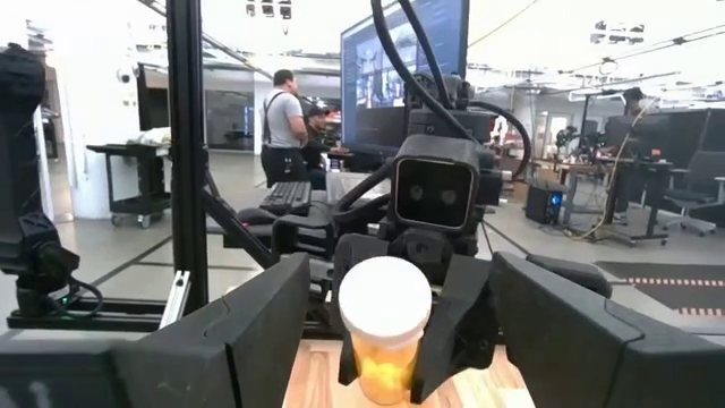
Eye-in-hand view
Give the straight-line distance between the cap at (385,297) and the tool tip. My estimate: 1.0 centimetres.
